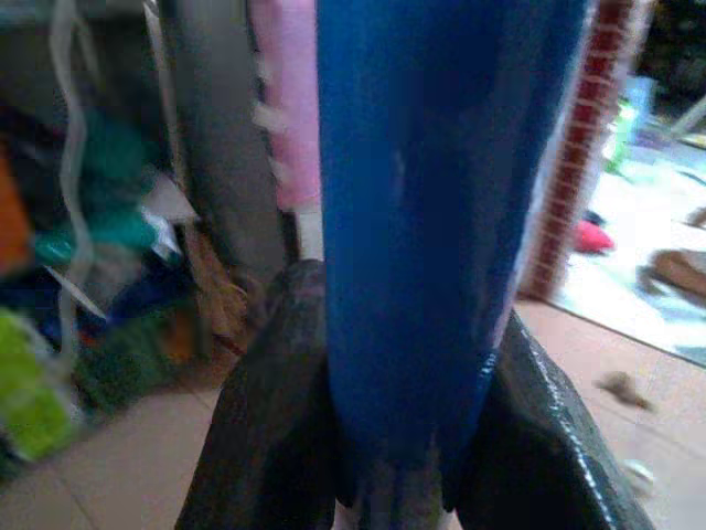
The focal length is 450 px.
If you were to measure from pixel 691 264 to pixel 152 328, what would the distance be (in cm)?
137.5

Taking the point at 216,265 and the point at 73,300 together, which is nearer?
the point at 73,300

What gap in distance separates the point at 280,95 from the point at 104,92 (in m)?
0.487

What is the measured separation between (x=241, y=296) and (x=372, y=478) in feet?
3.313

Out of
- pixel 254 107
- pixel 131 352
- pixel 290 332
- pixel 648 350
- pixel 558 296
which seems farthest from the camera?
pixel 558 296

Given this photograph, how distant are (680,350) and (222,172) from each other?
1.117 meters

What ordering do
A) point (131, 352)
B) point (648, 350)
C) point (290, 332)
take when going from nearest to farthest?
point (290, 332), point (131, 352), point (648, 350)

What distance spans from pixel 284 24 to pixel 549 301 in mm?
944

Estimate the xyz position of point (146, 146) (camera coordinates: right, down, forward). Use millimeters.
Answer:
(-446, -243, 945)

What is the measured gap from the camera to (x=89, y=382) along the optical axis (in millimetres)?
855

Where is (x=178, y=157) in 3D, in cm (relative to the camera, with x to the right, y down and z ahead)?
(-35.0, -20.4, 87.9)

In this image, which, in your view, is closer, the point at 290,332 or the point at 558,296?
the point at 290,332

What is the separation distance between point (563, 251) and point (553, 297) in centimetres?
14.1

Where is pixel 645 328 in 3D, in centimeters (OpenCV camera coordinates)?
(73.0, 17.3, 109.0)

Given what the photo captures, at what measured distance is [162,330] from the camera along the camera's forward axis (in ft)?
3.045

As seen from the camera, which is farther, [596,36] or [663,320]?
[663,320]

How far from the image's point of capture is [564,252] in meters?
1.130

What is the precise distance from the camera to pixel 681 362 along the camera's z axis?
1.001 meters

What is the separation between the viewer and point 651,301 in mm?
1162

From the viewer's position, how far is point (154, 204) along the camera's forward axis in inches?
32.51

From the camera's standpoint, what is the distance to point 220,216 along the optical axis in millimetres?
970

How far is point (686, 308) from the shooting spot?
113.8 centimetres

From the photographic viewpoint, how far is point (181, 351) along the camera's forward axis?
38.82 inches
